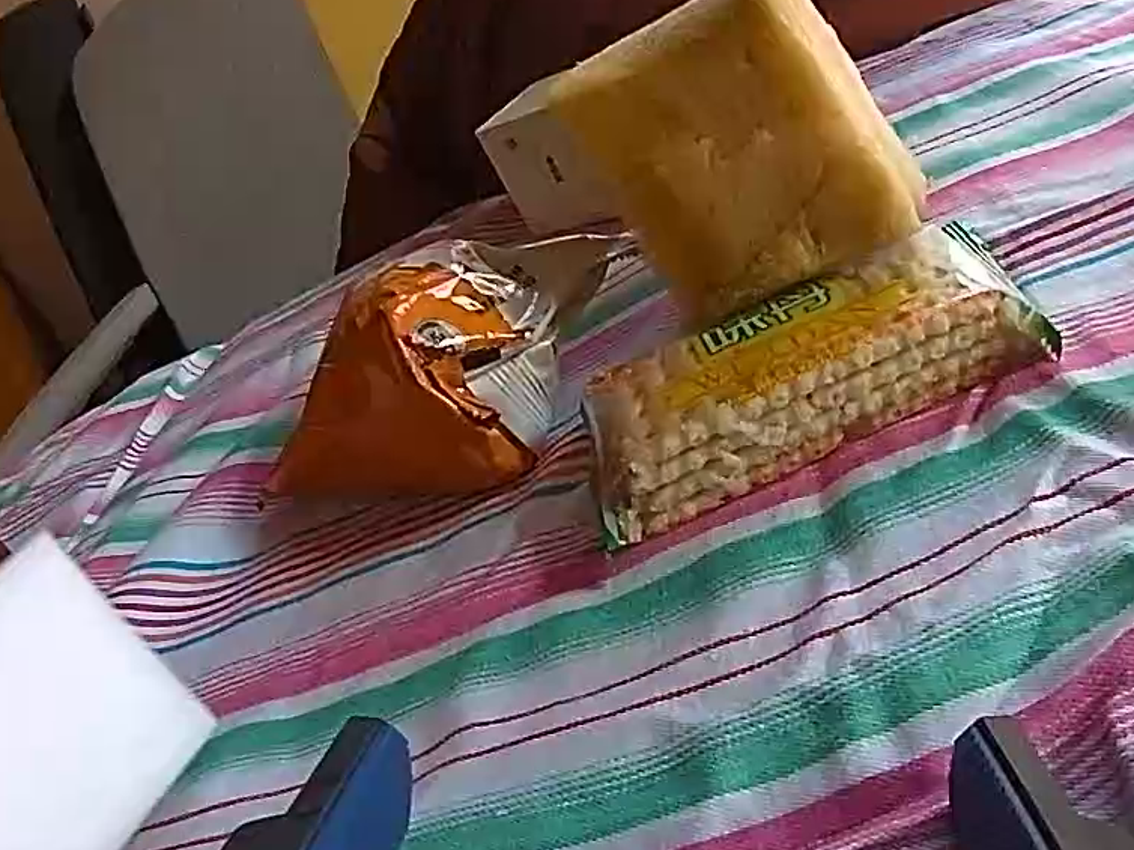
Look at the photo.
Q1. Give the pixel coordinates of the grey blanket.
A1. The camera can't see the grey blanket from here.

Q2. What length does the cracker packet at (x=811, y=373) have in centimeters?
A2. 9.5 centimeters.

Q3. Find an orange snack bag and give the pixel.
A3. (x=420, y=388)

